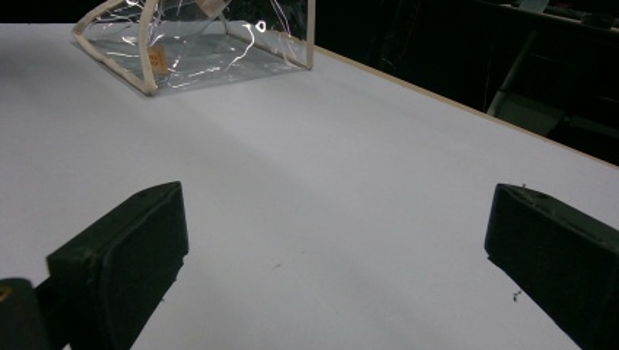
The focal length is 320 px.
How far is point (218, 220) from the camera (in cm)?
20.2
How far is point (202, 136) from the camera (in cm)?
28.1
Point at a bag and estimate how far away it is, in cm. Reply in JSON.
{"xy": [197, 44], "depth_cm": 42.4}
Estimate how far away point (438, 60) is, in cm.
151.6
